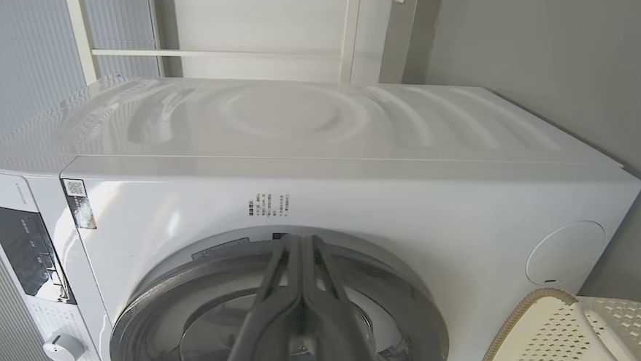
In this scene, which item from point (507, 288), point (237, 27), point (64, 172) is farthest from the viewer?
point (237, 27)

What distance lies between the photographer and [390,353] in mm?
510

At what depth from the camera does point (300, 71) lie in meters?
1.134

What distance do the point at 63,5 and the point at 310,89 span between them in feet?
2.799

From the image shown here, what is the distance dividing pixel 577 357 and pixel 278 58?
994 millimetres

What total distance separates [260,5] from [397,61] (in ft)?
1.416

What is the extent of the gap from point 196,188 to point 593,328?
42.7 centimetres

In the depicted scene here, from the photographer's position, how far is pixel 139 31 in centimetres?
103.1

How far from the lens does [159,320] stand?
1.394 ft

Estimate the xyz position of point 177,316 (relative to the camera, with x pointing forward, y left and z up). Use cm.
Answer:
(43.7, 18.1, -17.2)

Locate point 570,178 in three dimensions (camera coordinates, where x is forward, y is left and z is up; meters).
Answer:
(0.425, -0.283, 0.002)

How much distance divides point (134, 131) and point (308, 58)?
2.449ft

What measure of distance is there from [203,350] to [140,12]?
968mm

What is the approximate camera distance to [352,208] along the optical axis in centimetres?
40.6

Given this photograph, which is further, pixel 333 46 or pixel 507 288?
pixel 333 46

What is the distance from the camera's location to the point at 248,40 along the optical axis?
1078 millimetres

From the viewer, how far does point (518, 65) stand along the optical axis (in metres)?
0.681

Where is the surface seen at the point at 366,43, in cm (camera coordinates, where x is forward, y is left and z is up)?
(112.7, -14.2, 42.3)

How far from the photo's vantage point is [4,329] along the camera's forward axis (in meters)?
1.519

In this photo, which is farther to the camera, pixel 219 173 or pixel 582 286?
pixel 582 286

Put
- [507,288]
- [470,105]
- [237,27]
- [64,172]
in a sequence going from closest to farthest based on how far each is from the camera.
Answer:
[64,172] → [507,288] → [470,105] → [237,27]

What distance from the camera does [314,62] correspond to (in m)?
1.124

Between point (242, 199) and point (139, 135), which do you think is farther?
point (139, 135)
